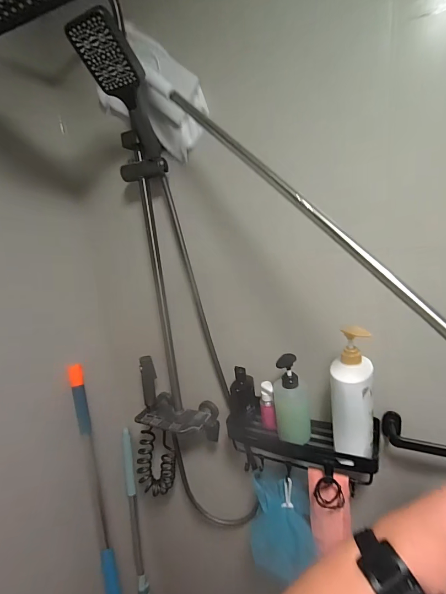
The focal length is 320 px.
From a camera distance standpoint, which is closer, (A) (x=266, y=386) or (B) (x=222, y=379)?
(A) (x=266, y=386)

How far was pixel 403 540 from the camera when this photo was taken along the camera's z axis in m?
0.29

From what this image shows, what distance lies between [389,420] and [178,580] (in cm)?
107.6

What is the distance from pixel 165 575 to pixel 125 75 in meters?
1.55

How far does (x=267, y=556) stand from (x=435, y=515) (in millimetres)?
518

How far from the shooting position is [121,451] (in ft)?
3.34

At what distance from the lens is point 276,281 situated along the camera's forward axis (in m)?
0.73

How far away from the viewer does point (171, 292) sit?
800mm

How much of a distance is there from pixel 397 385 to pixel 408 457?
0.15m

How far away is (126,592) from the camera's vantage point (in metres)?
0.99

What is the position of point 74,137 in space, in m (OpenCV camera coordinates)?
(-0.446, -0.476, 0.964)

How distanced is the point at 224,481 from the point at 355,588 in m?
0.70

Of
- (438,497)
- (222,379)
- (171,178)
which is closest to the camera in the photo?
(438,497)

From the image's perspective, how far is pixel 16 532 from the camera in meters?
0.84

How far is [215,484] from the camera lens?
92.0cm

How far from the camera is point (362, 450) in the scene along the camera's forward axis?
595mm

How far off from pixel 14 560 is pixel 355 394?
3.247 feet

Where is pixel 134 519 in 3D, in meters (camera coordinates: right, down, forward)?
(-0.301, 0.760, 1.066)

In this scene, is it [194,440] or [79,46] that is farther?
[194,440]

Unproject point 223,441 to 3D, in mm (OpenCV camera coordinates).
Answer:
(2, 415, 900)

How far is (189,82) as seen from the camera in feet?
2.16

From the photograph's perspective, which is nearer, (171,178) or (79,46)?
(79,46)

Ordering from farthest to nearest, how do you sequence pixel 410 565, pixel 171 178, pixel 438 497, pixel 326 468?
1. pixel 171 178
2. pixel 326 468
3. pixel 438 497
4. pixel 410 565
